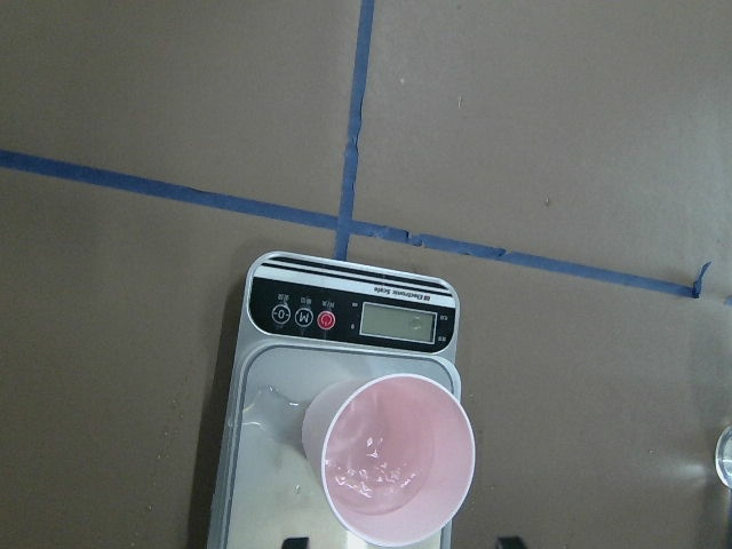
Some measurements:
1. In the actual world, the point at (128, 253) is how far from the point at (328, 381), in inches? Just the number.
5.7
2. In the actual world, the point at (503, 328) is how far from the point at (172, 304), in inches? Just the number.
9.4
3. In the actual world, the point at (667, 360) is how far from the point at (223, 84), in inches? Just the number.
16.5
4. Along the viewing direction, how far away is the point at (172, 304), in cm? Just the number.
32.9
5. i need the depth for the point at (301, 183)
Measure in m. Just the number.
0.363
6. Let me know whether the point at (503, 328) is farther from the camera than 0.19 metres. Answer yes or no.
Yes.
